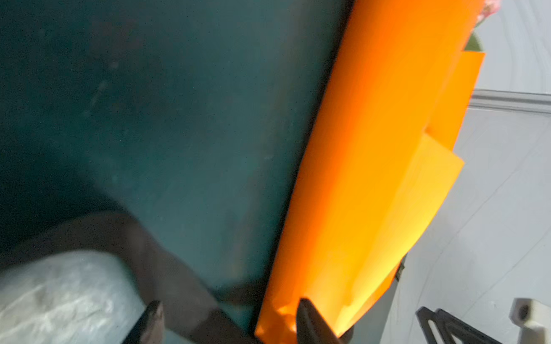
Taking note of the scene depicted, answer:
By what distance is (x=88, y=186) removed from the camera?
89mm

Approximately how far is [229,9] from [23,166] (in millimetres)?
96

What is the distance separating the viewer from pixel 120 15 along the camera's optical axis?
83 mm

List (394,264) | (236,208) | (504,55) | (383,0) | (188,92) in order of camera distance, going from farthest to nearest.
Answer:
(504,55), (394,264), (383,0), (236,208), (188,92)

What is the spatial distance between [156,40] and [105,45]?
0.062 ft

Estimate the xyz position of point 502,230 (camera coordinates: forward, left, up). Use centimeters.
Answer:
(64.9, -44.0, -10.7)

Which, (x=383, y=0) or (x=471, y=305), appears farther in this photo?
(x=471, y=305)

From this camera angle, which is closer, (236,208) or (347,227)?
(236,208)

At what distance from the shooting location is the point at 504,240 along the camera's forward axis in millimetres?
646

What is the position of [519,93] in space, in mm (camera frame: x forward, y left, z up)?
(657, -484, 152)

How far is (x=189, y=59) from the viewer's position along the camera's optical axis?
4.26 inches

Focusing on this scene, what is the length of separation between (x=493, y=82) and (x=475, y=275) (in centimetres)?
36.9

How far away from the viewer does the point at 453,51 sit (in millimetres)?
187

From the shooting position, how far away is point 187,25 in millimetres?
104

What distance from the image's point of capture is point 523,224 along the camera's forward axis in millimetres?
637

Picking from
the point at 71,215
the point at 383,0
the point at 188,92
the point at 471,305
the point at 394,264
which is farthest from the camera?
the point at 471,305

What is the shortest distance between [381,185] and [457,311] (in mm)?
610

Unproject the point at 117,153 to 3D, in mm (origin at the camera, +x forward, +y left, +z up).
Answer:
(94, 57, 6)

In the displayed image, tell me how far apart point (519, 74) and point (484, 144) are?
0.140m

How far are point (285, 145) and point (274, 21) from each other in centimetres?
6.8

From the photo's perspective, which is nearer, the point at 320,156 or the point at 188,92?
the point at 188,92

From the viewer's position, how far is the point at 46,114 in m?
0.073

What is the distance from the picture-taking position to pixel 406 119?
185 millimetres
